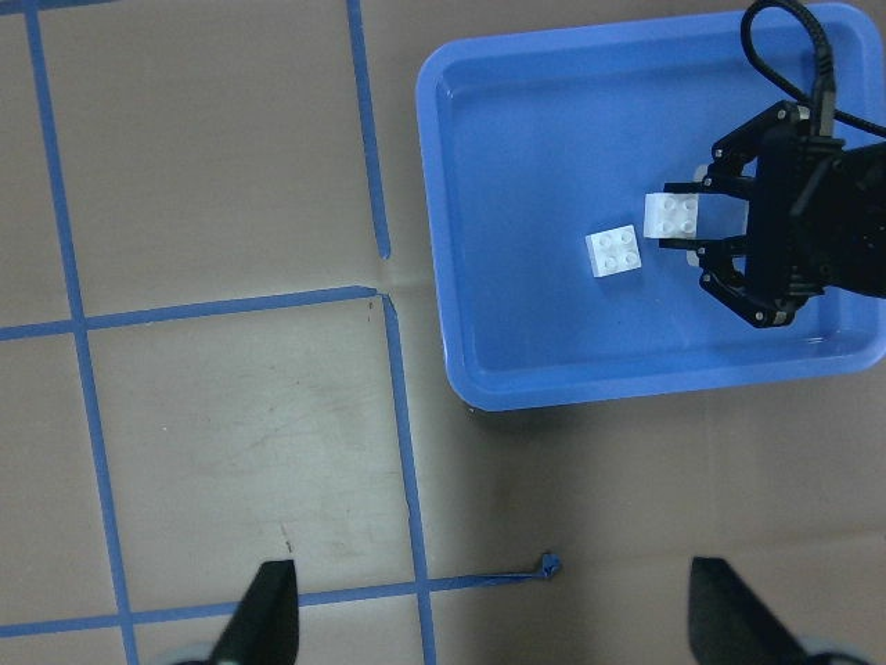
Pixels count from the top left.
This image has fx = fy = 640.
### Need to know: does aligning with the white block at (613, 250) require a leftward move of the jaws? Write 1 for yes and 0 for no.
0

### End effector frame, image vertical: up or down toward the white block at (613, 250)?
up

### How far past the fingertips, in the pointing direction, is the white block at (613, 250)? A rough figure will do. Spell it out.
three hundred twenty-six millimetres

